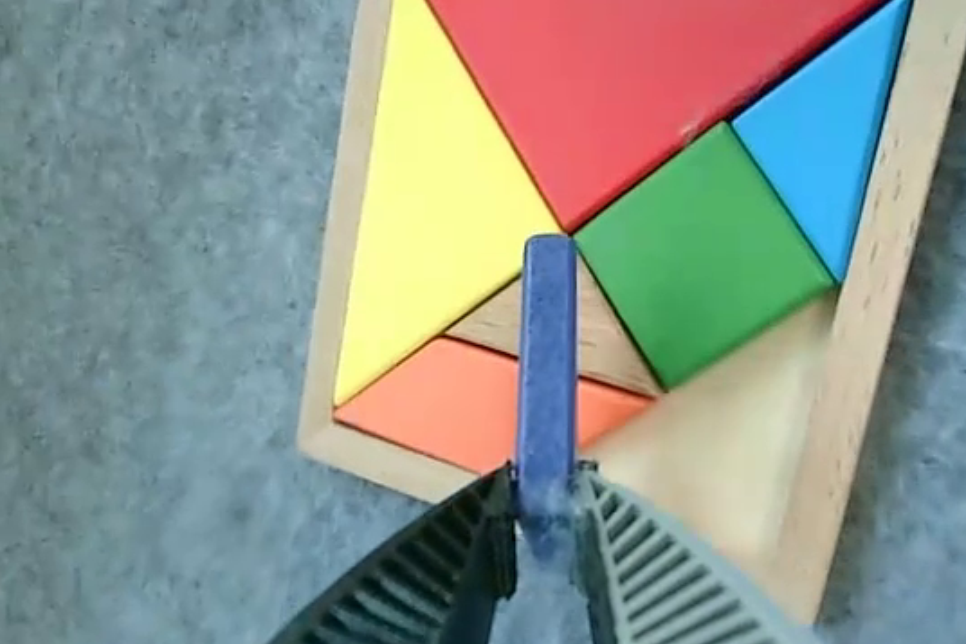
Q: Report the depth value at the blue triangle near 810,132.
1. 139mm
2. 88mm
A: 1.
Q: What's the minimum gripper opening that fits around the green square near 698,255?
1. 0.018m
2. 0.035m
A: 2.
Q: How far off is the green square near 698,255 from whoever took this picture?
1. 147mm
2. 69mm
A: 1.
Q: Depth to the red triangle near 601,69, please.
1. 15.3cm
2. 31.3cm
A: 1.
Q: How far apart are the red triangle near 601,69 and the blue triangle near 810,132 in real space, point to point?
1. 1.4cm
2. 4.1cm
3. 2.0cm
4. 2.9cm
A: 2.
